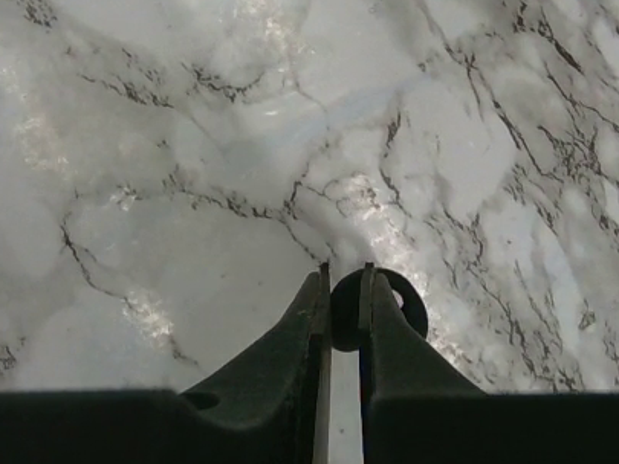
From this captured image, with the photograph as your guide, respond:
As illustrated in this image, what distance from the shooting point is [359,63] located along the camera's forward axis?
169 millimetres

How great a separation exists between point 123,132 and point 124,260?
35 millimetres

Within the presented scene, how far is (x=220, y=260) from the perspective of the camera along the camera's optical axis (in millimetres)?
176

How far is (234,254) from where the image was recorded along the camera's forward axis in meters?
0.176

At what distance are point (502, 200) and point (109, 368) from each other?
0.126 meters

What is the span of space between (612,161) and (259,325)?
122 millimetres

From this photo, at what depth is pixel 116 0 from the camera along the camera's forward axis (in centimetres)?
16.1

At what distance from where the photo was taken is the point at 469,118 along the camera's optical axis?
0.175 meters

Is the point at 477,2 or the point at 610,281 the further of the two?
the point at 610,281

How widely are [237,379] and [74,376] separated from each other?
10.9cm

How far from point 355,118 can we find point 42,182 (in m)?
0.087

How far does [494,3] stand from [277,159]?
0.078 metres

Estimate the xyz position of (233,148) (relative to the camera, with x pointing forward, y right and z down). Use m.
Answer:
(0.170, -0.021, -0.023)

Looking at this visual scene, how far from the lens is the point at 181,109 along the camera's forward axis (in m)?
0.167

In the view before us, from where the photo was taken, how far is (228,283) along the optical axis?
0.582 ft

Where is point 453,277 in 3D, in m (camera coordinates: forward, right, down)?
(0.183, 0.045, 0.014)

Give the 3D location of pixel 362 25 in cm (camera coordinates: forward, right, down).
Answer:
(16.7, 1.5, -5.9)

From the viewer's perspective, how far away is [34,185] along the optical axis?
0.168 meters

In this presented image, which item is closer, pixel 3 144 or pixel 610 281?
pixel 3 144

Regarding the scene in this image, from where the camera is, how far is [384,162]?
175 mm
